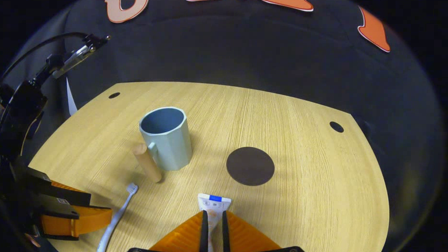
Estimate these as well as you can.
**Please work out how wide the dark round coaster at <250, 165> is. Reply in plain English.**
roughly 3.5 inches

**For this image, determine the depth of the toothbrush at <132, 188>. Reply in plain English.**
Looks like 8.9 inches.

